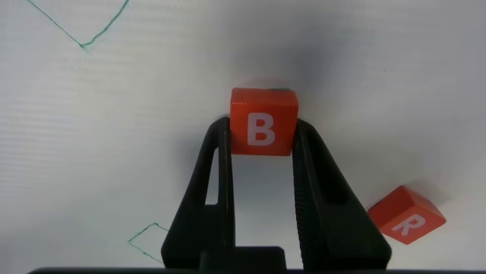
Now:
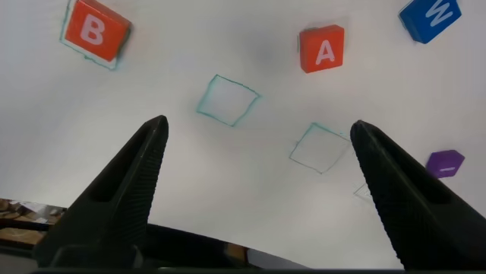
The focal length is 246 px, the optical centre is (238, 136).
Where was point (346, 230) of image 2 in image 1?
out of view
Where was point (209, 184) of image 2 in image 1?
out of view
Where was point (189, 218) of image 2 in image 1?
out of view
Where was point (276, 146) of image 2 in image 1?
out of view
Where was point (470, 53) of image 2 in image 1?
out of view
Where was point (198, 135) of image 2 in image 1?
out of view
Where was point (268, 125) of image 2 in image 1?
out of view
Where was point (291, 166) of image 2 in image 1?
out of view
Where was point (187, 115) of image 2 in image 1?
out of view
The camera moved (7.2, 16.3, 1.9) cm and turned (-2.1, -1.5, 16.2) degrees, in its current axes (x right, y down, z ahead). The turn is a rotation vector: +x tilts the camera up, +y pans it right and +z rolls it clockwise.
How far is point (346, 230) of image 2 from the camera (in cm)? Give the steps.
Match in image 1: out of view, so can't triangulate
Estimated depth ≈ 36.2 cm
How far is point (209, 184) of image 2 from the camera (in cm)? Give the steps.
Match in image 1: out of view, so can't triangulate
Estimated depth ≈ 27.4 cm
